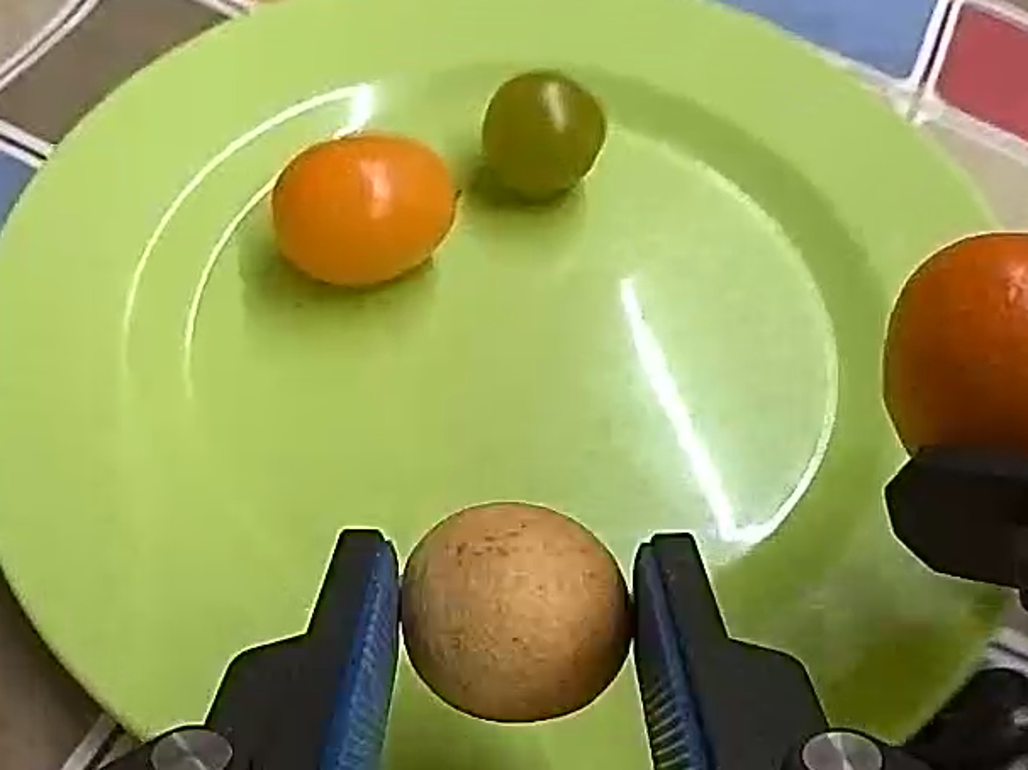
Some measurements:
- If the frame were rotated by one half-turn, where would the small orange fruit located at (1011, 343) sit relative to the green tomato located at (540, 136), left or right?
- left
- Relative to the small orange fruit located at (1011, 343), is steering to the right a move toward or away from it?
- toward
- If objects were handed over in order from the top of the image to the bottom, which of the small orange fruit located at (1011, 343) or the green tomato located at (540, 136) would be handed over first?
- the green tomato
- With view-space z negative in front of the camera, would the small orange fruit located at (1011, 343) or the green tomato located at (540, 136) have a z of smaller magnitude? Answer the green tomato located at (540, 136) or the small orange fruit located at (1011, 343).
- the small orange fruit
